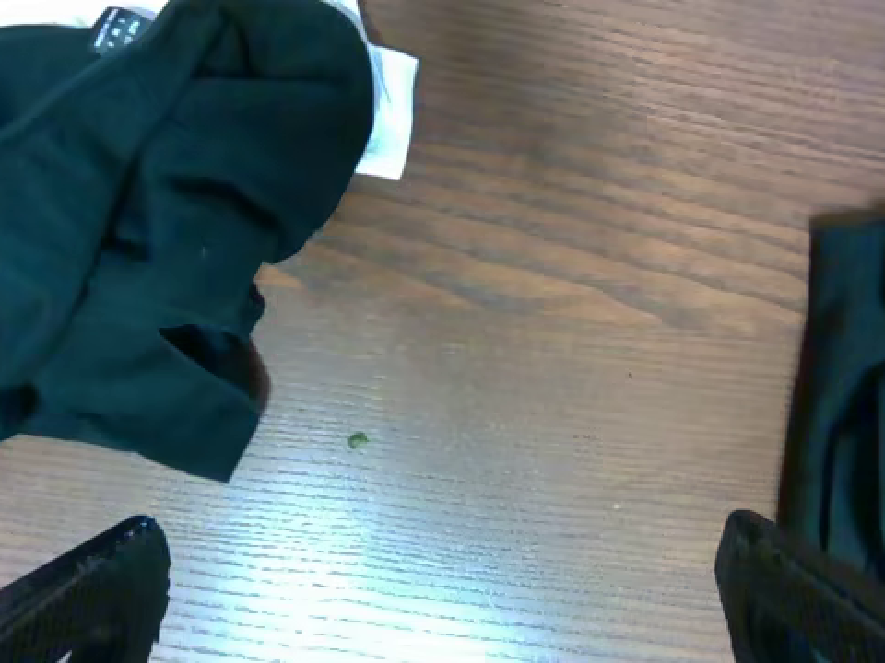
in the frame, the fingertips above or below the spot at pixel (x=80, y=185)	below
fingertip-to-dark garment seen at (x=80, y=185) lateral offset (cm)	11.9 left
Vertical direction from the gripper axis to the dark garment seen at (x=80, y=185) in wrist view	up
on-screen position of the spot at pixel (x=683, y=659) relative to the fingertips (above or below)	below
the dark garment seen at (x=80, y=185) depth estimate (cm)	20.3
